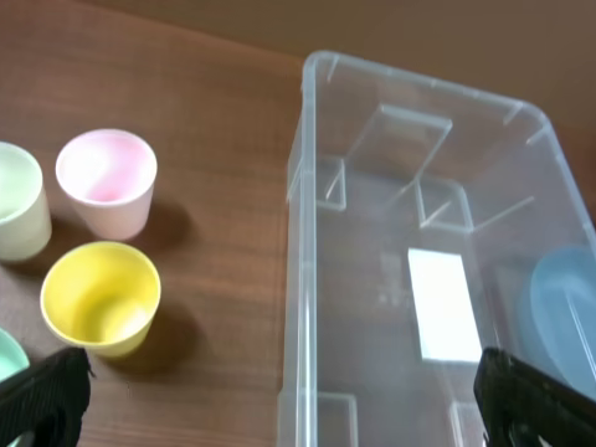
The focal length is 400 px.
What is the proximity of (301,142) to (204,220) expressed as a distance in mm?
137

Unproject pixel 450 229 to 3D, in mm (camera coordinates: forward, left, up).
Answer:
(503, -187, -7)

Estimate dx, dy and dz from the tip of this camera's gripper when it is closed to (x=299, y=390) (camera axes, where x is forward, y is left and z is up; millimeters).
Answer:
(141, -5, -64)

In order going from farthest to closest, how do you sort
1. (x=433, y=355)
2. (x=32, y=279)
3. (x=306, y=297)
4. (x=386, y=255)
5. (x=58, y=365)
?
(x=386, y=255), (x=433, y=355), (x=32, y=279), (x=306, y=297), (x=58, y=365)

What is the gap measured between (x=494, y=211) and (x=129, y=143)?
40.8 centimetres

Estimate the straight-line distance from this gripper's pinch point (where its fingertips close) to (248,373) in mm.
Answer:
278

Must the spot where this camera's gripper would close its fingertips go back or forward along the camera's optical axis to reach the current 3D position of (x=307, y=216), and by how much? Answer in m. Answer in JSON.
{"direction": "forward", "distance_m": 0.203}

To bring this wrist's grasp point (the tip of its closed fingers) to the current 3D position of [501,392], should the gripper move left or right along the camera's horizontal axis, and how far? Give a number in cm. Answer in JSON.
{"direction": "right", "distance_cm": 4.7}

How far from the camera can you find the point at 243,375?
0.351 meters

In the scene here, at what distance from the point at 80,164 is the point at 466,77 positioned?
1.807 ft

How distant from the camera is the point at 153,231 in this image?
0.397 metres

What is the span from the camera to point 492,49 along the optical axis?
22.61 inches

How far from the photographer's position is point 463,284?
1.523 ft

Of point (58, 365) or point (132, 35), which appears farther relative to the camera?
point (132, 35)

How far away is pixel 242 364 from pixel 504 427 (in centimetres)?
29.7

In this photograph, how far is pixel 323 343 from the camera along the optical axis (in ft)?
1.263

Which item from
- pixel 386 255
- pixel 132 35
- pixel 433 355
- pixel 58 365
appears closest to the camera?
pixel 58 365

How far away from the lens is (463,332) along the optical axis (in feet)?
1.420

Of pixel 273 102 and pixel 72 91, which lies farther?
pixel 273 102

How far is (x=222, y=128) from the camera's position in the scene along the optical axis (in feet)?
1.604

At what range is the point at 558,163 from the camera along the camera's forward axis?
16.20 inches

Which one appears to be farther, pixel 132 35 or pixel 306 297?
pixel 132 35

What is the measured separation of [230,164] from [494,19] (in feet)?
1.315

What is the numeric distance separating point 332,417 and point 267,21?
49.6cm

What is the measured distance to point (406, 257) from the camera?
46.3 centimetres

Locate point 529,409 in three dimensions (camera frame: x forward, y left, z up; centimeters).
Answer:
(7.6, -4.3, -3.5)

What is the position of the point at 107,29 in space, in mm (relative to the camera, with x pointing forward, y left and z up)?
(523, 253, 258)
